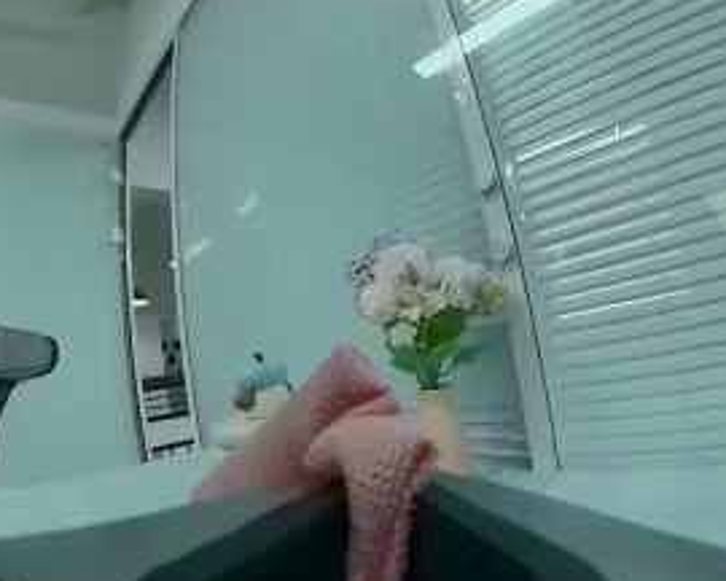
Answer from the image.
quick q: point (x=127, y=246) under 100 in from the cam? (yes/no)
Yes

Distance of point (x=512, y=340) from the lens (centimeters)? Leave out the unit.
49.6

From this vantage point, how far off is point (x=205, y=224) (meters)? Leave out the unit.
1.155

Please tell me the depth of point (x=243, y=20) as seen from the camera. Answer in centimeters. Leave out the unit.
103.4

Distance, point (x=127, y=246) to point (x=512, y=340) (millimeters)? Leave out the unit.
2153

